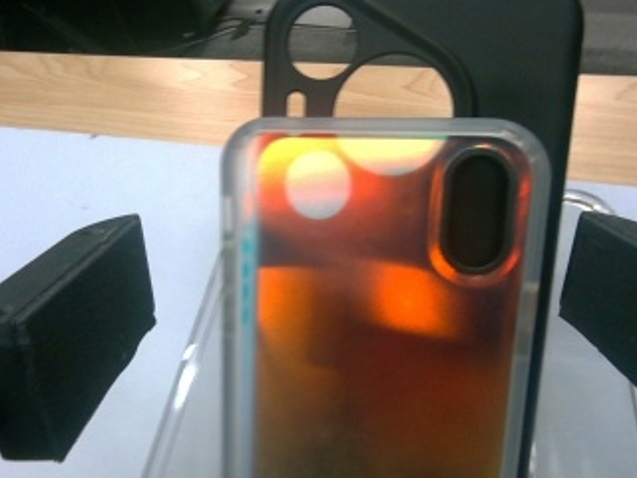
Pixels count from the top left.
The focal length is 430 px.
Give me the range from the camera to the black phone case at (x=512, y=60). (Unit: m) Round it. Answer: About 0.10 meters.
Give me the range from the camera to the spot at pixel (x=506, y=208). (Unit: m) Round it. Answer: About 0.09 meters.
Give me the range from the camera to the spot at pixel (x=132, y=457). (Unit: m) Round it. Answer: About 0.16 meters.
